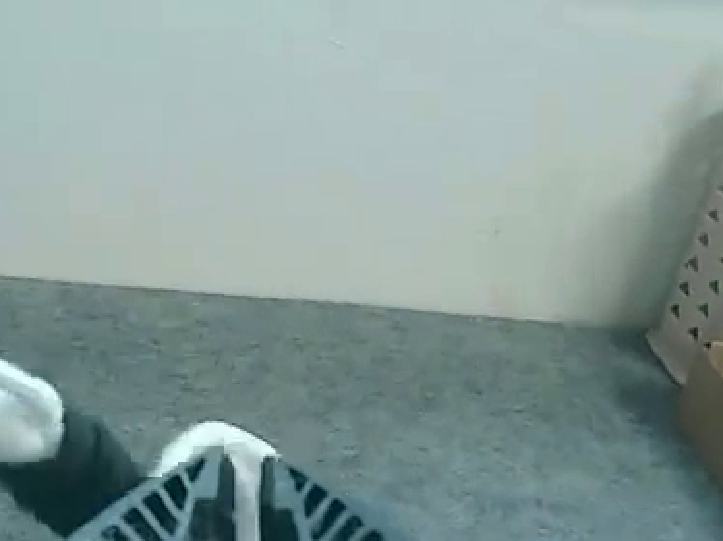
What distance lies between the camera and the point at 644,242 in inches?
23.28

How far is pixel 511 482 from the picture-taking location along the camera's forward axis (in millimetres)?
436

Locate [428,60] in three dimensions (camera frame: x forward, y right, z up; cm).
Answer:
(51.1, 3.8, 12.0)

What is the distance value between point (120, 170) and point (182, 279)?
8.0cm

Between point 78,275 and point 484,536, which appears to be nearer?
point 484,536

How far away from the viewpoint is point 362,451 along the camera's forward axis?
0.435m

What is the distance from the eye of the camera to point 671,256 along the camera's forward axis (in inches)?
23.46

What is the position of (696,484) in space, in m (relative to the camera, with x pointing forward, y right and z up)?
(0.466, 0.176, -0.112)

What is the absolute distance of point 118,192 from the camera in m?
0.519

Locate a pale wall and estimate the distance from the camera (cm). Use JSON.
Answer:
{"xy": [250, 76], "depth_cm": 49.8}

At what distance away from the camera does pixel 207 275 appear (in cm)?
55.2

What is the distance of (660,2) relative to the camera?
1.694ft

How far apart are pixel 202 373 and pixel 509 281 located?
228 millimetres

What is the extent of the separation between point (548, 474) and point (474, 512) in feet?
0.189

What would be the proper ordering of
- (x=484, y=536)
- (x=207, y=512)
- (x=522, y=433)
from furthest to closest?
(x=522, y=433) > (x=484, y=536) > (x=207, y=512)

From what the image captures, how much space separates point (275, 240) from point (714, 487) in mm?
286

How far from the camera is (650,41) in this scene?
0.526 m

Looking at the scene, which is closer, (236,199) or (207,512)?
(207,512)
